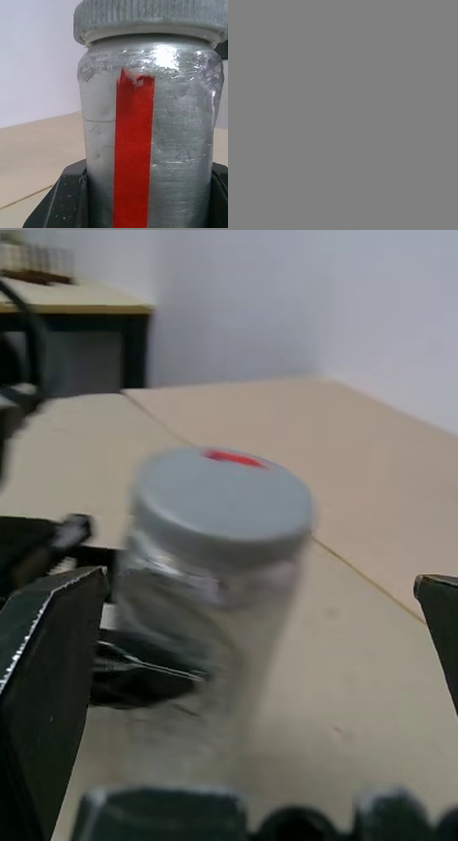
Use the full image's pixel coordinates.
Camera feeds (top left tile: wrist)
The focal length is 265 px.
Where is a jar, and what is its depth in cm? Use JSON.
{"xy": [147, 184], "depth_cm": 6.7}
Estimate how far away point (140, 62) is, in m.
0.063
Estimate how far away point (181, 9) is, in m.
0.061
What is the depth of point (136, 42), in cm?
6.4
